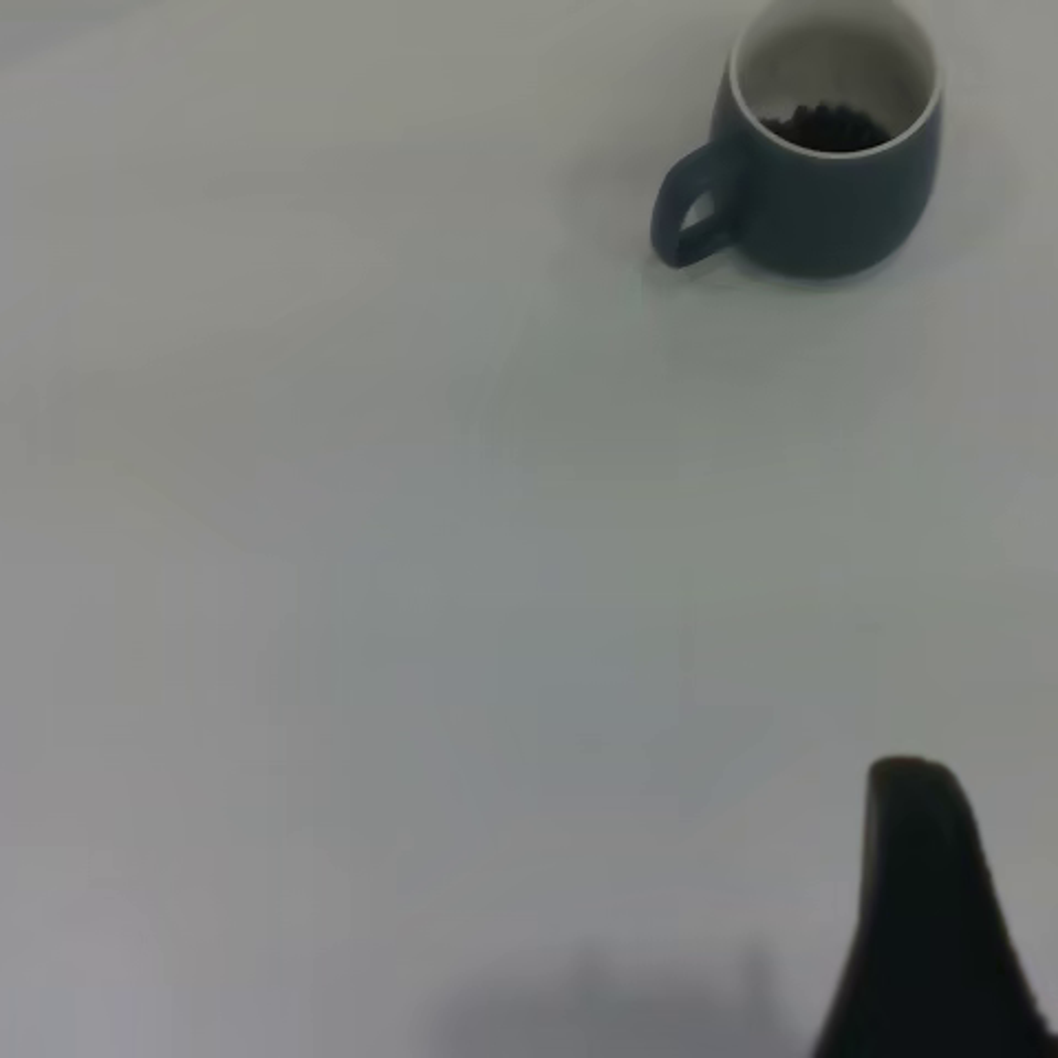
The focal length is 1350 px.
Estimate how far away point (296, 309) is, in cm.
57.4
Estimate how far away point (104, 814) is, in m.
0.512
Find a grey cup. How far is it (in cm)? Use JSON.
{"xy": [814, 214], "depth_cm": 52.9}
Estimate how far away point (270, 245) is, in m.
0.583
